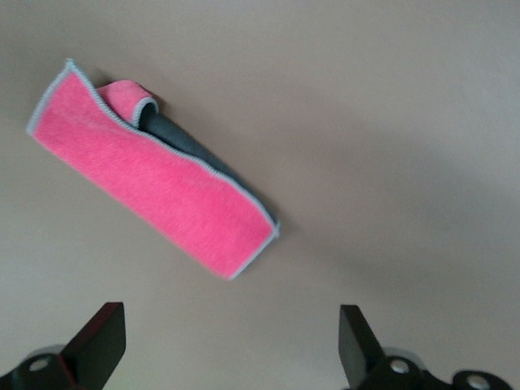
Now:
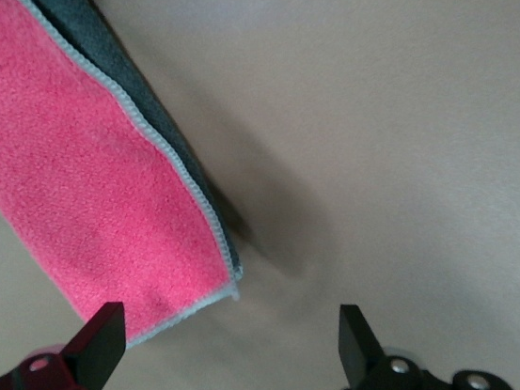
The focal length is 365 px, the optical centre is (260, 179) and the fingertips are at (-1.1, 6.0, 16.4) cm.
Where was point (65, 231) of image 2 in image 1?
[190, 229]
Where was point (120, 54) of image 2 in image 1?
[192, 141]
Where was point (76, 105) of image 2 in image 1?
[179, 170]
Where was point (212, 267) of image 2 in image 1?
[264, 225]
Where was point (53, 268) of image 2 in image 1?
[189, 248]
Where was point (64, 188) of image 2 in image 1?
[184, 209]
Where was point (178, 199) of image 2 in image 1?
[238, 200]
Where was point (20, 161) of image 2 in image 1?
[160, 203]
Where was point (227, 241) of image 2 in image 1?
[267, 212]
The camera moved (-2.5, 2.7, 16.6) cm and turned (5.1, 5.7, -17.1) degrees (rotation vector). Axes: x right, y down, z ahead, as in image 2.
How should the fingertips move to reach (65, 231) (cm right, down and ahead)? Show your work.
Same point in image 1: (190, 229)
Lens distortion: small
With the camera's turn undone = (190, 229) rotated by (-5.1, -5.7, 17.1) degrees = (134, 234)
Disparity in x = 134 - 65 = 69 px
Pixels from centre = 134 - 260 = -126 px
Depth = (focal length * move right - pixels from centre * move ahead) / disparity = (365 * (-2.5) - (-126) * 16.6) / 69 = (-912.5 - (-2091.6)) / 69 = 1179.1 / 69 = 17.1 cm
Right of the camera = (x - centre x) * depth / focal length = (65 - 260) * 17.1 / 365 = -9.1 cm
Down from the camera = (y - centre y) * depth / focal length = (231 - 179) * 17.1 / 365 = 2.4 cm
Offset = (right, down, depth) - fingertips = (-9.1, 2.4, 17.1) - (-1.1, 6.0, 16.4) = (-8.0, -3.6, 0.7) cm
If I closed now, would that point be between the fingertips? no
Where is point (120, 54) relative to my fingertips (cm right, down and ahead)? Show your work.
Same point in image 1: (192, 141)
Lens distortion: small
With the camera's turn undone = (192, 141) rotated by (-5.1, -5.7, 17.1) degrees = (165, 149)
Disparity in y = 149 - 54 = 95 px
Pixels from centre = 149 - 179 = -30 px
Depth = (focal length * move down - pixels from centre * move ahead) / disparity = (365 * 2.7 - (-30) * 16.6) / 95 = (985.5 - (-498)) / 95 = 1483.5 / 95 = 15.6 cm
Right of the camera = (x - centre x) * depth / focal length = (120 - 260) * 15.6 / 365 = -6.0 cm
Down from the camera = (y - centre y) * depth / focal length = (54 - 179) * 15.6 / 365 = -5.3 cm
Offset = (right, down, depth) - fingertips = (-6.0, -5.3, 15.6) - (-1.1, 6.0, 16.4) = (-4.9, -11.3, -0.8) cm
If I closed now, would that point be between the fingertips? no
